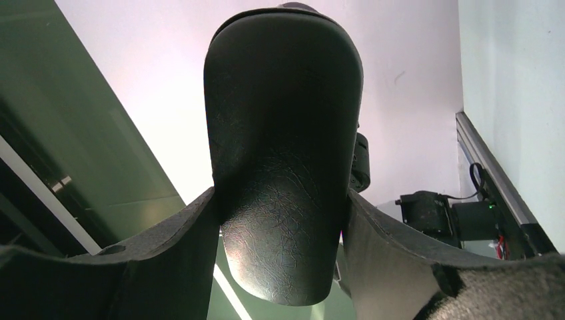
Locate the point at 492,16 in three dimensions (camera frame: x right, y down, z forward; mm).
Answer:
(271, -188, 371)

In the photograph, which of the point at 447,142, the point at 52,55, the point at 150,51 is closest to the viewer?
the point at 447,142

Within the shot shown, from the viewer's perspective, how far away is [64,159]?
4.961 ft

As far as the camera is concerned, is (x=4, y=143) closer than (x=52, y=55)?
No

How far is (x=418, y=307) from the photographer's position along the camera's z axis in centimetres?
6.3

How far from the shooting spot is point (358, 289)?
0.113 m

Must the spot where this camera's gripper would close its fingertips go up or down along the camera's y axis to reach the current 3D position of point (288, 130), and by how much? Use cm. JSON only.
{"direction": "up", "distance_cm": 2.8}

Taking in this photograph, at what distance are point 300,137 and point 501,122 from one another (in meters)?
0.421

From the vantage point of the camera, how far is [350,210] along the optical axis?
0.123 metres

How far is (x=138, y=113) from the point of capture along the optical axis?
913mm

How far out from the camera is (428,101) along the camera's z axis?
687 millimetres

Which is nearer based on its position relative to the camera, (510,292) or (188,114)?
(510,292)

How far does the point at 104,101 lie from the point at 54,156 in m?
0.582

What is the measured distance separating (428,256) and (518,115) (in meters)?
0.381

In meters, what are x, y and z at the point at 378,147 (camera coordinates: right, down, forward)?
(0.255, -0.034, 0.785)

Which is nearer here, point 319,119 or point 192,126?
point 319,119

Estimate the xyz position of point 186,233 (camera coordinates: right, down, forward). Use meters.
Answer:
(-0.031, 0.023, 0.090)

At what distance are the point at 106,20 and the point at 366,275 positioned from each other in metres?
0.930

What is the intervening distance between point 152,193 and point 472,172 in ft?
4.721

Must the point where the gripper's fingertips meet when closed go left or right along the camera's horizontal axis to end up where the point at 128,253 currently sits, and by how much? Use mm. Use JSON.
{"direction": "left", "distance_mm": 36}

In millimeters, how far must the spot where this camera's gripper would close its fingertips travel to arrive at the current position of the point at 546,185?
319

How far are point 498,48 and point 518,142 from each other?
124mm

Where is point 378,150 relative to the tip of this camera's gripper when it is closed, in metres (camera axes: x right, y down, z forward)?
(0.260, -0.044, 0.640)

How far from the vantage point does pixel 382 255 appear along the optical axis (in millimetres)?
86

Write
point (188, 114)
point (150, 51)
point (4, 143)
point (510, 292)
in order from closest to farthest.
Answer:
point (510, 292) → point (150, 51) → point (188, 114) → point (4, 143)

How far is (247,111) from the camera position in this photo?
10.7 cm

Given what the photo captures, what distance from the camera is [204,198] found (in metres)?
0.122
